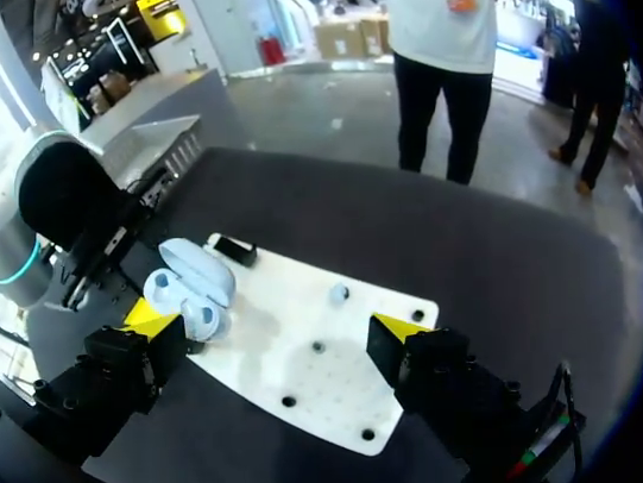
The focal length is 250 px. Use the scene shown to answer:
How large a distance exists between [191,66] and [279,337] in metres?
4.898

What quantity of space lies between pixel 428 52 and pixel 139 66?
5.678 meters

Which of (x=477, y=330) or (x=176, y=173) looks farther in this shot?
(x=176, y=173)

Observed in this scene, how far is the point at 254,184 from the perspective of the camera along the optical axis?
0.377 meters

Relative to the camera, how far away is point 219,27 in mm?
2160

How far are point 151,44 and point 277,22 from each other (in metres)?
3.025

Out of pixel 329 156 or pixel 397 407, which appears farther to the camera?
pixel 329 156

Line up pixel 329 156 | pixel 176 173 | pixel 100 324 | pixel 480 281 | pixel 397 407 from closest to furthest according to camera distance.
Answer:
pixel 397 407 → pixel 480 281 → pixel 100 324 → pixel 176 173 → pixel 329 156

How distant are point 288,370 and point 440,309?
0.529 feet

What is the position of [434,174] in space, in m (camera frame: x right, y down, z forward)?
(0.644, -0.364, 1.282)

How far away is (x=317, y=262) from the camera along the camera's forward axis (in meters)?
0.286

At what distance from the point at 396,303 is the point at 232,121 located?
50.81 inches

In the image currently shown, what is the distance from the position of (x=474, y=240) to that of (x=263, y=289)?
25.5 cm

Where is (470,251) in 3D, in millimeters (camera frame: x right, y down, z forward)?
(174, 13, 257)

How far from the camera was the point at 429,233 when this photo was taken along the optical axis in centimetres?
28.1

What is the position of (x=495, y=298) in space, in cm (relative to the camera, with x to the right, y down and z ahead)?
(19.1, 6.2, 22.1)

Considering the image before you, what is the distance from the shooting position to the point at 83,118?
8.426ft

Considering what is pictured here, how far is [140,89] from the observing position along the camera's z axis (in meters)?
1.228

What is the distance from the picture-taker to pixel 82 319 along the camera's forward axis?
0.917 ft

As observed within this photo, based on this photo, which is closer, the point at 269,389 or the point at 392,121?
the point at 269,389

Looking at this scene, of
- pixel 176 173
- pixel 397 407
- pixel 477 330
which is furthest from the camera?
pixel 176 173

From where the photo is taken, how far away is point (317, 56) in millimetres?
2590

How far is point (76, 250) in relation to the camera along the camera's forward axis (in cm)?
12.0
